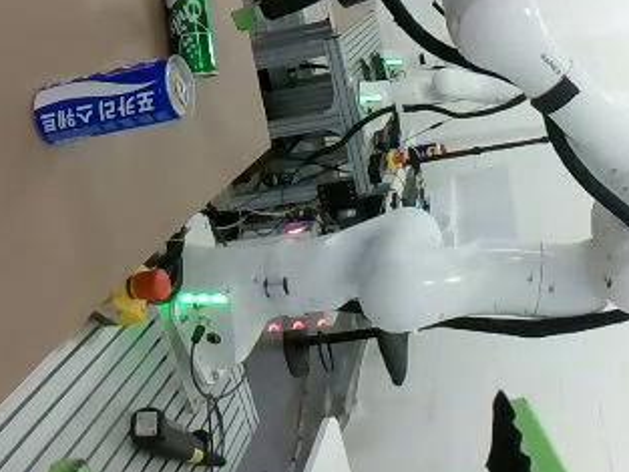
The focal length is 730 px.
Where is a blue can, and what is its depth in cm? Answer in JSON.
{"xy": [147, 93], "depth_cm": 55.8}
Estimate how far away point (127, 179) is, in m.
0.731
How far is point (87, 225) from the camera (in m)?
0.650
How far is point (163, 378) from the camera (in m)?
1.016
